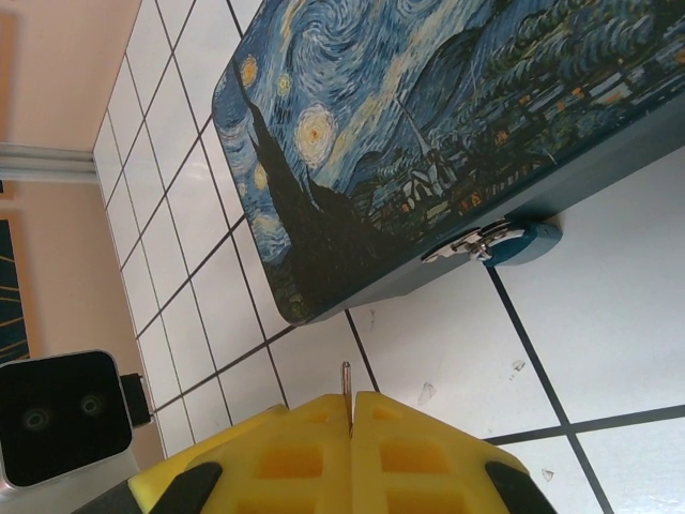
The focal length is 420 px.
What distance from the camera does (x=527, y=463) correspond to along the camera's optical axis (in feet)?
0.62

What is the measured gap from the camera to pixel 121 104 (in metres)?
0.53

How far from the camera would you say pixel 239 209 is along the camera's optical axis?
348 millimetres

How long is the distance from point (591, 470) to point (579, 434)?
15mm

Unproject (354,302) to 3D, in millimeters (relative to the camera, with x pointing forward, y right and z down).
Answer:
(175, 5, 17)

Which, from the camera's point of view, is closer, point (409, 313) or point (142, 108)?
point (409, 313)

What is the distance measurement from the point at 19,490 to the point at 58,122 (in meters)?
0.64

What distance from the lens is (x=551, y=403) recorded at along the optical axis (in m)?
0.18

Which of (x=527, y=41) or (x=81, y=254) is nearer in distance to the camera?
(x=527, y=41)

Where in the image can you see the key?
(345, 375)

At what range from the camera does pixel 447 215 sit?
0.404 ft

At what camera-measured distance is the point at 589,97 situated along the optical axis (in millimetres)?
94

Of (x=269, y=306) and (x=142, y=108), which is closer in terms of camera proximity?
(x=269, y=306)

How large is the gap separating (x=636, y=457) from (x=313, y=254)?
0.477 ft

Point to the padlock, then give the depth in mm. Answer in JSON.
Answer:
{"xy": [524, 244], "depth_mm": 156}

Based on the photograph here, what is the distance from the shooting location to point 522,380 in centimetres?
18.7

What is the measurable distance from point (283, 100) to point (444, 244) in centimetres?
9.3

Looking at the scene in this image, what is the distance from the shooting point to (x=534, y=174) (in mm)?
105

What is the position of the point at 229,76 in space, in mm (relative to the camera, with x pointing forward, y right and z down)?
(200, -54, -88)
